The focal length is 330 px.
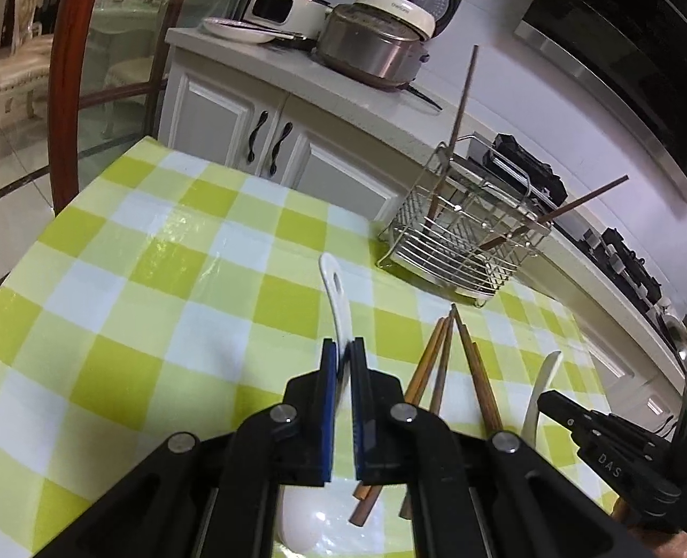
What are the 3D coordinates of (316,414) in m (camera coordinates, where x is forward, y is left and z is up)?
(0.082, 0.007, -0.036)

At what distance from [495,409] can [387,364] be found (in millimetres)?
134

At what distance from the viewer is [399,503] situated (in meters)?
0.201

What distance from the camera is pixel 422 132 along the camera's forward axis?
1.852 ft

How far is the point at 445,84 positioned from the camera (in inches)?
36.48

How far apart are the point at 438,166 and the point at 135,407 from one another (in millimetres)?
345

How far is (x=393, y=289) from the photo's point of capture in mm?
368

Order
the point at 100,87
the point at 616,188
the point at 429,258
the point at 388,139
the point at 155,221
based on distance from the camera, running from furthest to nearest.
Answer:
the point at 616,188 → the point at 100,87 → the point at 388,139 → the point at 429,258 → the point at 155,221

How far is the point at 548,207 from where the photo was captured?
2.160 ft

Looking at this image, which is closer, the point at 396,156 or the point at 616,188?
the point at 396,156

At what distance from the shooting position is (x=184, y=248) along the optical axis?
0.281 m

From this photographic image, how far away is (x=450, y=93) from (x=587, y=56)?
49.5cm

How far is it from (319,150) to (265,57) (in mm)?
246

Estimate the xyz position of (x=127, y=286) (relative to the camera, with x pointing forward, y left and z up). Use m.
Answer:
(0.228, 0.176, -0.008)

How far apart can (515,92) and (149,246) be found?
43.43 inches

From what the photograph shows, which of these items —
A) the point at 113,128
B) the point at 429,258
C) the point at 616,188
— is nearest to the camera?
the point at 429,258

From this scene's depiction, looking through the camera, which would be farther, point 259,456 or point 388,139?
point 388,139

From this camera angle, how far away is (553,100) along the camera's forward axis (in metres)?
0.802

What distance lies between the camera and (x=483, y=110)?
36.43 inches

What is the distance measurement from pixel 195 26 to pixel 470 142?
1026mm

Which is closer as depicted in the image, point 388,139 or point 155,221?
point 155,221

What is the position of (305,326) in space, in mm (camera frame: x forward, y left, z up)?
(283, 33, -41)

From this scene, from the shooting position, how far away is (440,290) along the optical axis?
0.407m
